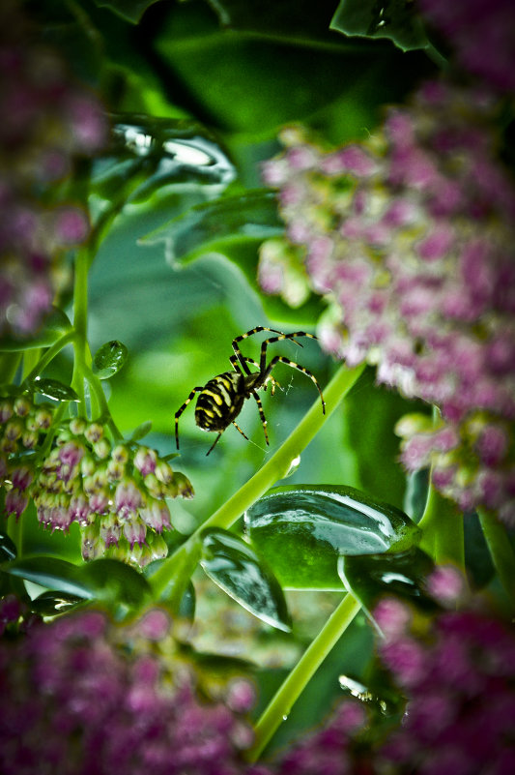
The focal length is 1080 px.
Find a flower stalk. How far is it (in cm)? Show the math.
Position in the image: (265, 473)
Opposite edges: (155, 593), (363, 365)
Span in pixels = √((363 - 155)² + (593 - 365)²) = 309 px
Actual span ≈ 6.3 cm
Distance from the camera = focal length · actual span / span in pixels = 1080 · 6.3 / 309 = 22.0 cm
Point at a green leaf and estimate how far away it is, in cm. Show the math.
Position in the image: (323, 531)
Opposite edges: (249, 535), (415, 525)
Span in pixels = √((415 - 249)² + (535 - 525)²) = 166 px
Actual span ≈ 3.4 cm
Distance from the camera = focal length · actual span / span in pixels = 1080 · 3.4 / 166 = 22.1 cm
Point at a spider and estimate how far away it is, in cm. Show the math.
Position in the image: (241, 386)
Opposite edges: (175, 440), (310, 334)
Span in pixels = √((310 - 175)² + (440 - 334)²) = 172 px
Actual span ≈ 3.8 cm
Distance from the camera = focal length · actual span / span in pixels = 1080 · 3.8 / 172 = 23.9 cm
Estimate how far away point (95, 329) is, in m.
0.24
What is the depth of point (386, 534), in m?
0.21
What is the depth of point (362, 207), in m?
0.17
